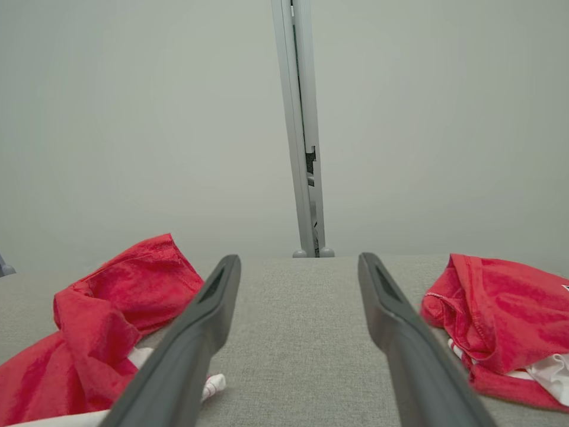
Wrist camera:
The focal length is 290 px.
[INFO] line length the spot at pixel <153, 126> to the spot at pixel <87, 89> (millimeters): 177
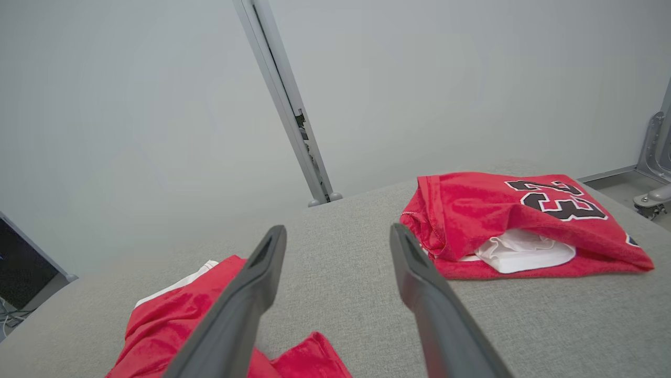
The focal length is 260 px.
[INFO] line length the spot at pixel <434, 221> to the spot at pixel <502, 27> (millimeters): 600
